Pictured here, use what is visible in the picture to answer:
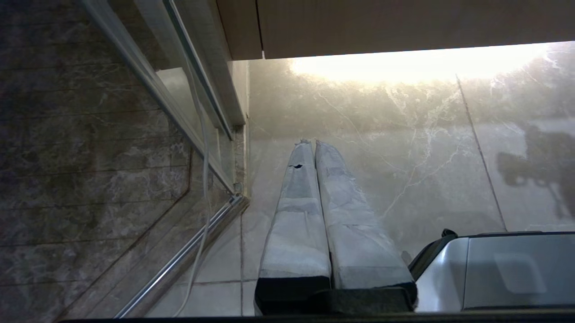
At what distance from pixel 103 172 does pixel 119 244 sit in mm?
175

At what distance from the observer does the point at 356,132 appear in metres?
0.724

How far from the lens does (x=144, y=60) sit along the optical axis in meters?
0.255

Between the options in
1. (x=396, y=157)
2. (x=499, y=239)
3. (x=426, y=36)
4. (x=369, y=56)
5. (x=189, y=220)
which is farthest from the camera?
(x=369, y=56)

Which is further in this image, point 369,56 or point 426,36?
point 369,56

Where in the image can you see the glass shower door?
(179,96)

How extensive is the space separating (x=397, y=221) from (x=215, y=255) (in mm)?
408

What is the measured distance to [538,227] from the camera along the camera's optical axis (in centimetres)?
53.1

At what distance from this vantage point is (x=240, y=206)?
2.080 ft

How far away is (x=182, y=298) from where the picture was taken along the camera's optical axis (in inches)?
23.03

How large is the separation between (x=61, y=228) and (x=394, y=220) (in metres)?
0.719

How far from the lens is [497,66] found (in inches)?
30.83

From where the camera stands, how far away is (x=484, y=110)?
2.415 feet

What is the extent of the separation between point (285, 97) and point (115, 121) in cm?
42.7

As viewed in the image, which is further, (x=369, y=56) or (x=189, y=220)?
(x=369, y=56)

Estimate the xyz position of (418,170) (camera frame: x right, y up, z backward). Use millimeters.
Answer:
(323, -1, -685)

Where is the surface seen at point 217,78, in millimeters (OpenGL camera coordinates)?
(-120, 165, -516)

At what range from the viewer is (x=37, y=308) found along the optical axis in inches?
22.12
